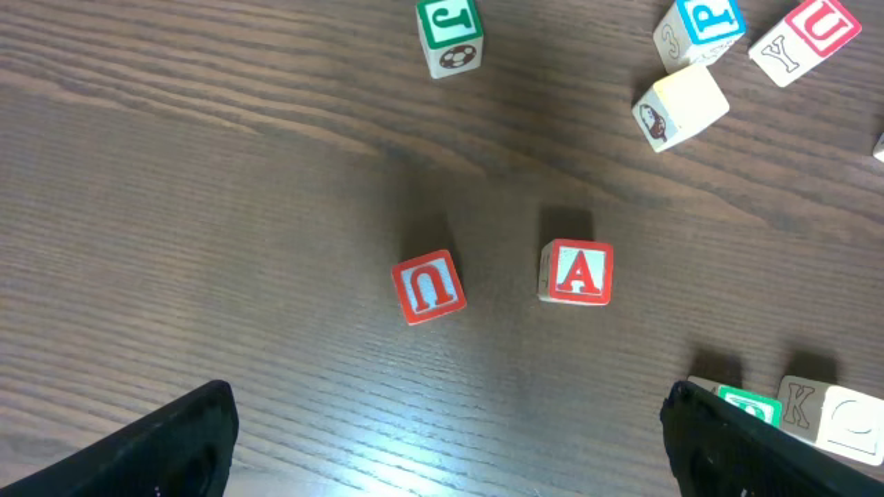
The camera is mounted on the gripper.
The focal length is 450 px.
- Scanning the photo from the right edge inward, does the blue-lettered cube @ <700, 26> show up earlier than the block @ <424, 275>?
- yes
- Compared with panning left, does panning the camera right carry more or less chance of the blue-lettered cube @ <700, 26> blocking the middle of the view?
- more
